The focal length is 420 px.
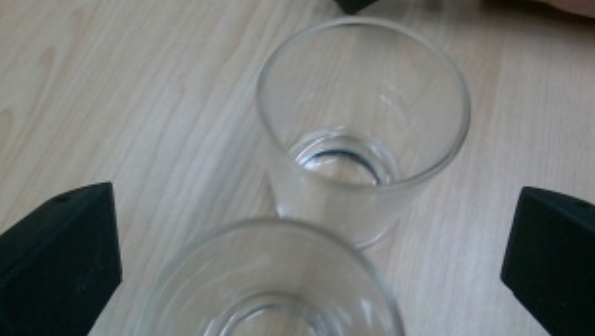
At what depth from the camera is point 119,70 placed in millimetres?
258

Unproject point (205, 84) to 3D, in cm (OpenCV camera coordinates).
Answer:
(-5.6, -5.0, 25.4)

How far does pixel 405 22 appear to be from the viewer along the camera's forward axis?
281mm

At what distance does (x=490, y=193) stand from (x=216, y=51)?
18.0cm

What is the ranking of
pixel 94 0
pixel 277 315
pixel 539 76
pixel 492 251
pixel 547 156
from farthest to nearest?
pixel 94 0
pixel 539 76
pixel 547 156
pixel 492 251
pixel 277 315

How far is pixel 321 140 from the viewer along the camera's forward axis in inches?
9.37

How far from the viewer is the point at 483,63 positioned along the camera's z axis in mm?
267

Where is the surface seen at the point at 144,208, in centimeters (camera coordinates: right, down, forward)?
(-8.0, 2.2, 21.7)

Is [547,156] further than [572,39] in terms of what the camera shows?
No

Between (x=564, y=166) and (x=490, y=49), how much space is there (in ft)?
0.277

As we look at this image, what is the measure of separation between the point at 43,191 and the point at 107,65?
0.089 m

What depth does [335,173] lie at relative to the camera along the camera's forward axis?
0.229 meters

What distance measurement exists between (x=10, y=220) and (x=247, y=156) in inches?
5.11

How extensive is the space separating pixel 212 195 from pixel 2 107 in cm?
14.3

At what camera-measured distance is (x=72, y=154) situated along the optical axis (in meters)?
0.230

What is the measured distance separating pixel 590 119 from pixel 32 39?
1.130 feet

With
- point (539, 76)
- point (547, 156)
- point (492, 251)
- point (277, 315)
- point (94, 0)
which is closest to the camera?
point (277, 315)

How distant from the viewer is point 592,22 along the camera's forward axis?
0.933 ft

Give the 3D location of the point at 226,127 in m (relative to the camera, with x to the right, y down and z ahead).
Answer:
(-0.041, -0.023, 0.241)

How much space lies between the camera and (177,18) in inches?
10.98

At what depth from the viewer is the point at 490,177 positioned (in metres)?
0.231

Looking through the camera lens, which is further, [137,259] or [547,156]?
[547,156]
